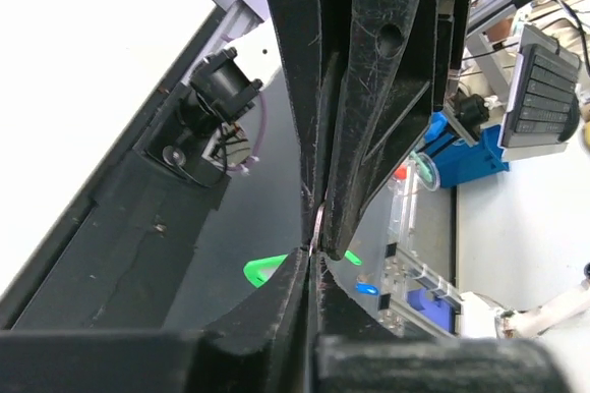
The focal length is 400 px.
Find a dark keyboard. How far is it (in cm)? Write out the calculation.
Position in the image: (547, 79)
Edges: (534, 143), (555, 54)
Size in the image = √((555 - 534)² + (143 - 54)²) = 91 px
Actual size ≈ 14.2 cm
Depth = focal length · actual size / size in the image = 400 · 14.2 / 91 = 62.4 cm
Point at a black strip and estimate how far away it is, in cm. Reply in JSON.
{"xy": [31, 278], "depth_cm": 40.5}
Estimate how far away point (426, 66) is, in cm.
14.9
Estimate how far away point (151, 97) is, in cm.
56.3
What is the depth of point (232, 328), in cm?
7.7
